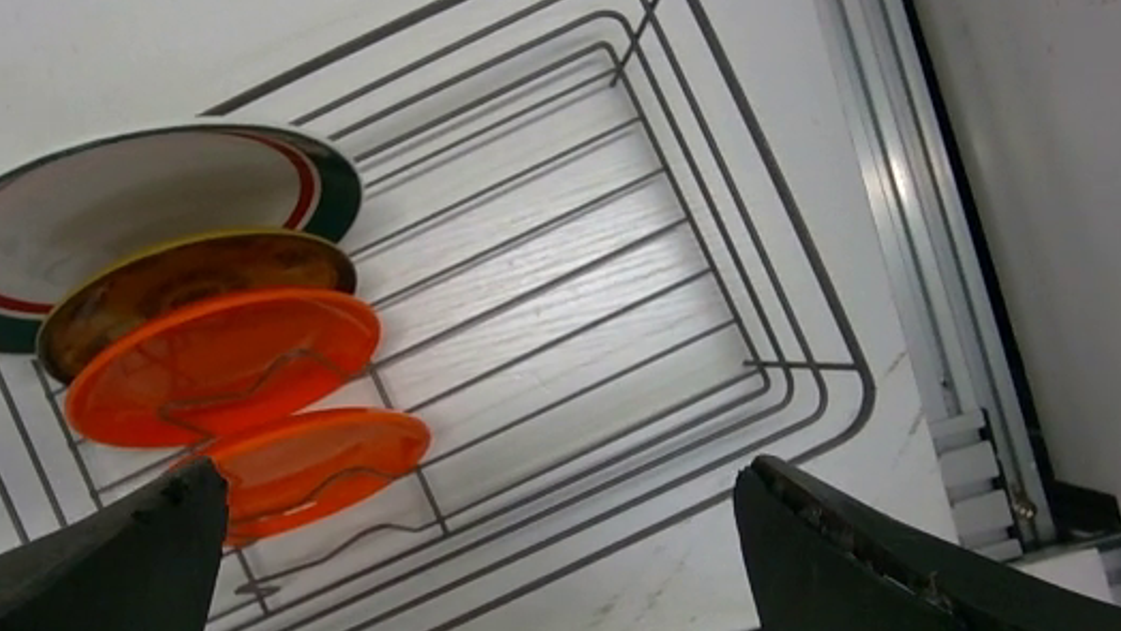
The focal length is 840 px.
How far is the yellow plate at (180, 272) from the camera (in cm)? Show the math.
True span ~ 13.4 cm
Opposite edges: (40, 336), (331, 244)
Apparent span = sqrt((331 - 40)**2 + (336 - 244)**2) = 305 px
Distance = focal length * true span / apparent span = 840 * 13.4 / 305 = 36.9 cm
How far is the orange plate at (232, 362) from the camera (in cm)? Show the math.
True span ~ 14.4 cm
Opposite edges: (69, 416), (376, 314)
Apparent span = sqrt((376 - 69)**2 + (416 - 314)**2) = 324 px
Distance = focal length * true span / apparent span = 840 * 14.4 / 324 = 37.3 cm
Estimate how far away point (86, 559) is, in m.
0.097
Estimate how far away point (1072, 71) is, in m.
0.390
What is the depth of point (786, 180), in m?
0.468
